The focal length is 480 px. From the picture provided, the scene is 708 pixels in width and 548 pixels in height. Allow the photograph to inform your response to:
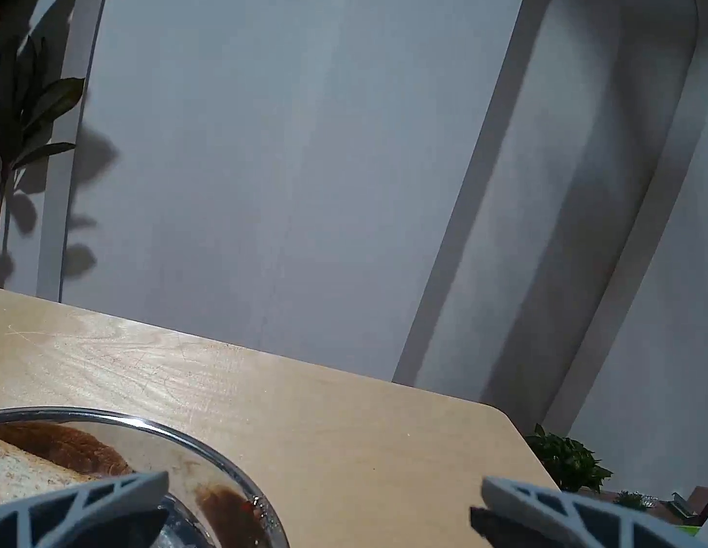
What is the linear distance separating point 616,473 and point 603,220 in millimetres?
1090

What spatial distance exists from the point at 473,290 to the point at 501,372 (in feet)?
1.288

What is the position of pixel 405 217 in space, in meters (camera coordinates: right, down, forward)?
(0.173, -0.189, 1.593)

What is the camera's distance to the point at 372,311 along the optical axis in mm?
1657

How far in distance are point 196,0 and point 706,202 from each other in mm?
1921

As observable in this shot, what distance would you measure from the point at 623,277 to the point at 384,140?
1.093 metres

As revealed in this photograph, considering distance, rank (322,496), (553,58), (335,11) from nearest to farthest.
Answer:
(322,496), (335,11), (553,58)

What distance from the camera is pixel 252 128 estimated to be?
165.3 centimetres

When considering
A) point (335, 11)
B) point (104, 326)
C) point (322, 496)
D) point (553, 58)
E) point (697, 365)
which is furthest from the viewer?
point (697, 365)

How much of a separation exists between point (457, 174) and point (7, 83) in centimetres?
138.8

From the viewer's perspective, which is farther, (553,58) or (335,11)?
(553,58)

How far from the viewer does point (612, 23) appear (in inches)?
67.18

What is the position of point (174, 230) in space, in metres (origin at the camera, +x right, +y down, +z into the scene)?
(-0.646, -0.170, 1.703)

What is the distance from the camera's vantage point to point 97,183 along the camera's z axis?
1.640 metres

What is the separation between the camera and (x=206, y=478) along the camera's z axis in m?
0.226

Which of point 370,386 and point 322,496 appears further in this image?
point 370,386

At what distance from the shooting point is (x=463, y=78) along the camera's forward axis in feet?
4.960

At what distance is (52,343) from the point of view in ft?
1.187

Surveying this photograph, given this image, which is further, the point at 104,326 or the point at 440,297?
the point at 440,297

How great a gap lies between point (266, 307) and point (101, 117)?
2.864ft

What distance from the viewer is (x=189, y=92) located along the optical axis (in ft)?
5.269

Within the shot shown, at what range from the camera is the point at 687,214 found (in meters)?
1.690

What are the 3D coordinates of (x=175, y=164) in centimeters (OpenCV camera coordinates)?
(-61.8, -39.3, 165.2)
